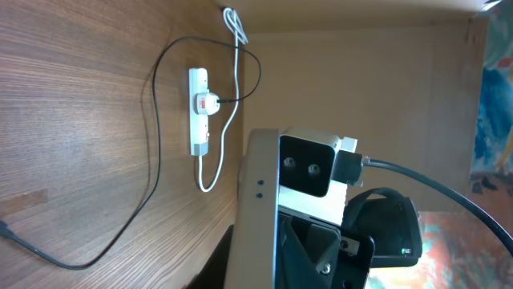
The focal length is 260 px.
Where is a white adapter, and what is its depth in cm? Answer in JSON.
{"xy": [203, 104], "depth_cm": 56.5}
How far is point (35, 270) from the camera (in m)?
0.28
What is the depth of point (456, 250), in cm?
232.6
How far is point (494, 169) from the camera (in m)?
2.17
